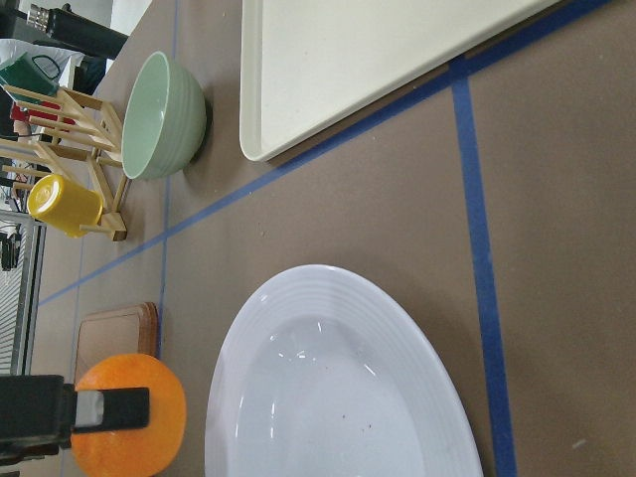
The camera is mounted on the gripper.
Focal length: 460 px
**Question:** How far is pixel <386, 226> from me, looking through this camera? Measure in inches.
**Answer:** 10.7 in.

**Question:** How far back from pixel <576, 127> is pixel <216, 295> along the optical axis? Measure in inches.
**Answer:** 9.0 in.

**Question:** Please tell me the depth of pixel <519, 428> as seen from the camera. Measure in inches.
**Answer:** 7.7 in.

